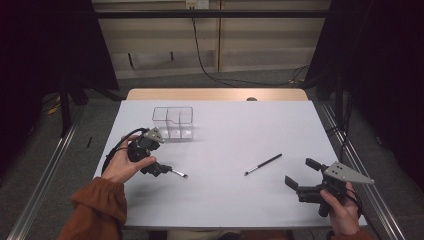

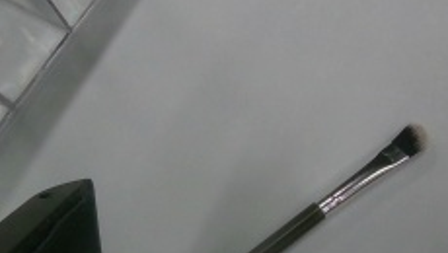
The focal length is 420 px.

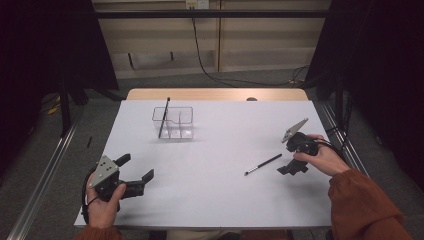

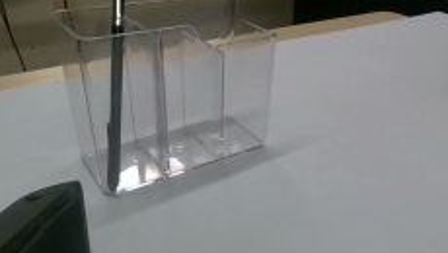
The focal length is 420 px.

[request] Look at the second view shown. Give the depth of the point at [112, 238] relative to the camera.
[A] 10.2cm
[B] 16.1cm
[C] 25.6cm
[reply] [B]
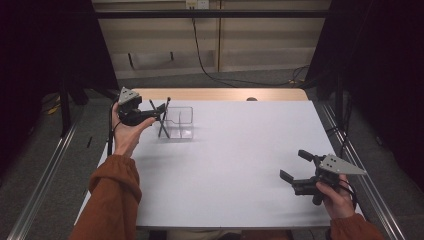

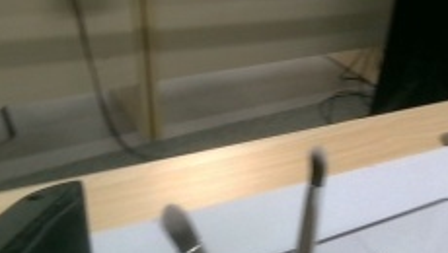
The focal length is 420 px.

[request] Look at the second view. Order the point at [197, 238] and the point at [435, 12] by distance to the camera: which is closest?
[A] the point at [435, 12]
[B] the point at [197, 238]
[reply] [B]
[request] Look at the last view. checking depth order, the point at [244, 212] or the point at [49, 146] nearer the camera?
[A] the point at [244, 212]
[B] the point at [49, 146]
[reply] [A]
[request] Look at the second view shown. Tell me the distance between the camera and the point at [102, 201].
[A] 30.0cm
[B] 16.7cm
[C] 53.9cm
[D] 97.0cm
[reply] [B]
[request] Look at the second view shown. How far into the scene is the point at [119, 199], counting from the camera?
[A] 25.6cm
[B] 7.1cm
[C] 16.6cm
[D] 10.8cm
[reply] [C]
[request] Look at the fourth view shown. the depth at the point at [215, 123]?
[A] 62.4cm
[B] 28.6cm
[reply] [B]
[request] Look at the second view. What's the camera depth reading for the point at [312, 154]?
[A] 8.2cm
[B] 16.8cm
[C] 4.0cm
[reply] [B]
